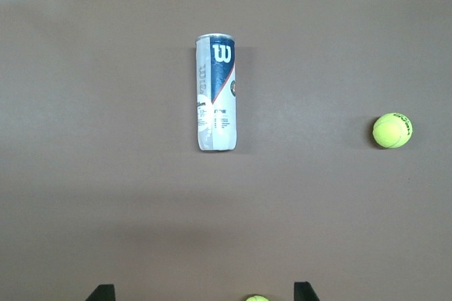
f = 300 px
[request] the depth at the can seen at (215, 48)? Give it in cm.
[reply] The can seen at (215, 48) lies at roughly 53.5 centimetres from the camera.
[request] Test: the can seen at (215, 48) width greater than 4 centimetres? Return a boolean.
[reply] true
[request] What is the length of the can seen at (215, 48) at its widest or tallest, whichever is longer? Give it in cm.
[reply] The object referred to as the can seen at (215, 48) is roughly 20.6 centimetres long.
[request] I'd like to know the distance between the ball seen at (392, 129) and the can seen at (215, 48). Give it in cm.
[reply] The vector from the ball seen at (392, 129) to the can seen at (215, 48) has a length of 35.3 centimetres.
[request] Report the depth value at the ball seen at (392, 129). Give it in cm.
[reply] Seen from the camera, the ball seen at (392, 129) lies at a depth of 55.1 centimetres.
